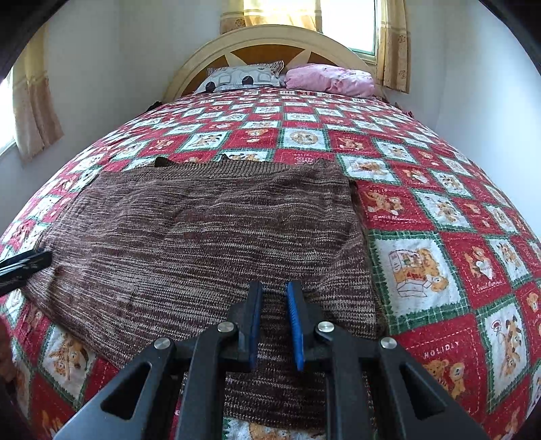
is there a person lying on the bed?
no, nobody's lying there
Say the depth of the pink pillow at (331,80). (in metres)
0.947 m
Estimate depth: the brown knitted garment at (203,230). (in metres)
0.158 m
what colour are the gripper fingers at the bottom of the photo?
the gripper fingers are black.
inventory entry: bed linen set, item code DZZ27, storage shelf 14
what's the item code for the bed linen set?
the item code is DZZ27.
what depth is pixel (357,133) at
(in metres)
0.391 m
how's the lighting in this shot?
bright, daytime-looking light
